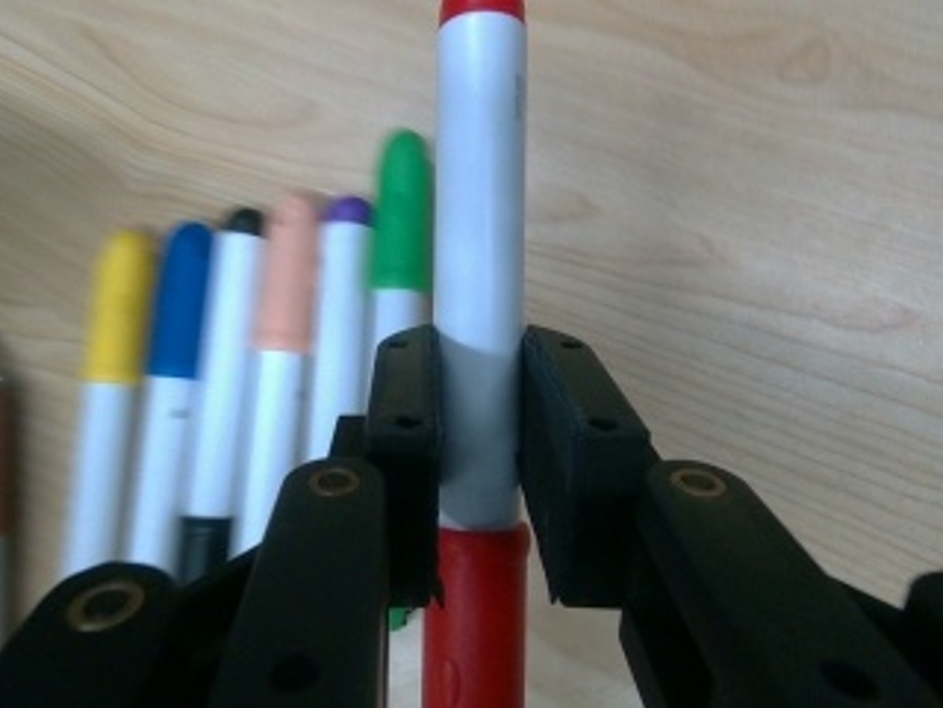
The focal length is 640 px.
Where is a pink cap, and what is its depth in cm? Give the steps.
Location: (287, 287)
Edge pixels: (281, 348), (297, 192)
Apparent span = √((297 - 281)² + (348 - 192)²) = 157 px
Actual span ≈ 4.5 cm
Depth = focal length × actual span / apparent span = 640 × 4.5 / 157 = 18.3 cm
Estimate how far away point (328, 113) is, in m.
0.20
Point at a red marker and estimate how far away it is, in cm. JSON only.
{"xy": [472, 626], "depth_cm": 9.6}
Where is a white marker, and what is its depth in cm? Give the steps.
Location: (340, 376)
Edge pixels: (318, 327), (365, 331)
Apparent span = √((365 - 318)² + (331 - 327)²) = 47 px
Actual span ≈ 1.3 cm
Depth = focal length × actual span / apparent span = 640 × 1.3 / 47 = 17.7 cm
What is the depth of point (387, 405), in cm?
8.3
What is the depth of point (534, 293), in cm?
18.0
